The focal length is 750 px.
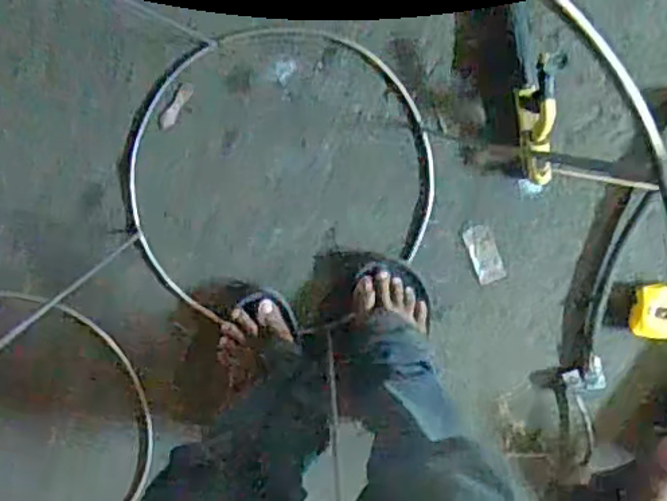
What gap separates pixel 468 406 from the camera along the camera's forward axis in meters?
1.08

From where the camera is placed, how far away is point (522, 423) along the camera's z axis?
109.7 centimetres

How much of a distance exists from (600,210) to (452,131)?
229 millimetres

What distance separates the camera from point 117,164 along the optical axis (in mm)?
1027

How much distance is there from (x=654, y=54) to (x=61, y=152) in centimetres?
81.0

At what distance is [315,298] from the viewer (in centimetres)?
104.4

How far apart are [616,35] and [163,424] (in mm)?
819

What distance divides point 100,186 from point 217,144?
0.566ft

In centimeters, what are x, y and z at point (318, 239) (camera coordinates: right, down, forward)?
(-2.2, -1.6, 104.0)

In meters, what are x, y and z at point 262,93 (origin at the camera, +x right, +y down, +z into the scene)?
(-0.095, -0.211, 1.011)

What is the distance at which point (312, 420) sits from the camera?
1031 mm

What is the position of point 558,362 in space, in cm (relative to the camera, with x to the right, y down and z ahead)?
(32.1, 16.0, 109.2)

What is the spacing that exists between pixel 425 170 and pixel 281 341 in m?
0.31

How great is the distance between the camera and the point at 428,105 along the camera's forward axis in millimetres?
1004

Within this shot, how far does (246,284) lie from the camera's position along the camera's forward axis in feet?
3.44

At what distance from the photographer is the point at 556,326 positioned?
3.545 ft

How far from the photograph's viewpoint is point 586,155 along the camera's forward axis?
3.347ft

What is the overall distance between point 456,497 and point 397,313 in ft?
1.33
